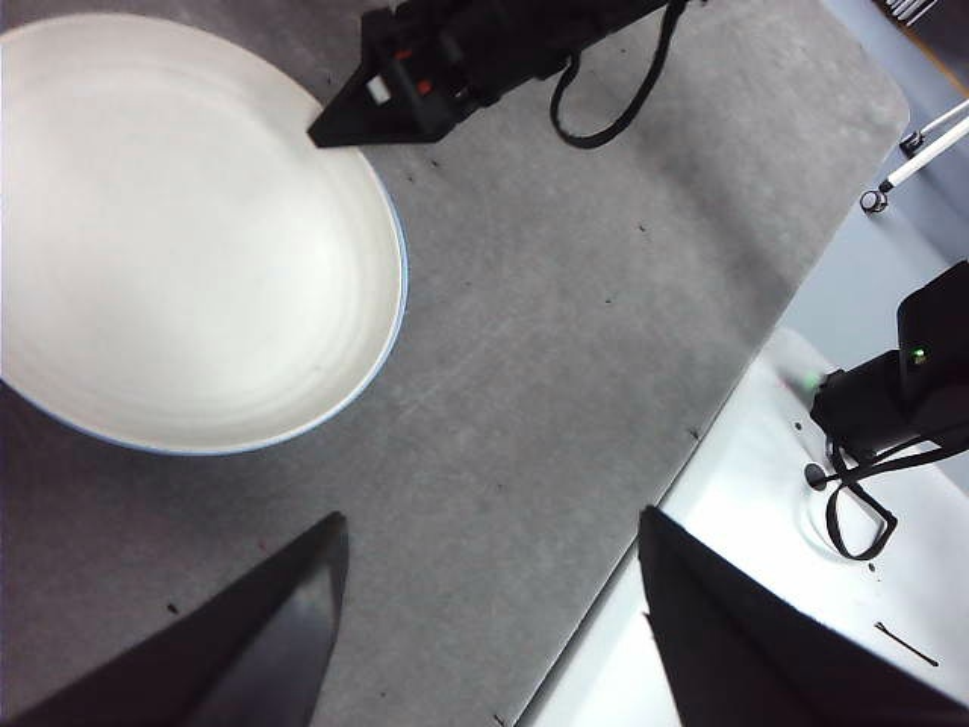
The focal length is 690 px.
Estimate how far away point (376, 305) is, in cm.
33.2
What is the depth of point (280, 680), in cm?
9.2
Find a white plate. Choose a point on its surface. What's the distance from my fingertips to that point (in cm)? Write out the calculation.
Where the fingertips would meet: pixel (501, 529), depth ~ 12.3 cm
White plate: pixel (206, 265), depth ~ 31.8 cm
Forward = object depth - fingertip depth = 31.8 - 12.3 = 19.5 cm
Right of the fingertips ~ -13.4 cm
Down from the fingertips ~ -7.5 cm
Distance = sqrt(forward**2 + right**2 + down**2) = sqrt(19.5**2 + (-13.4)**2 + (-7.5)**2) = 24.8 cm
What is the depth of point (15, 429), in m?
0.292
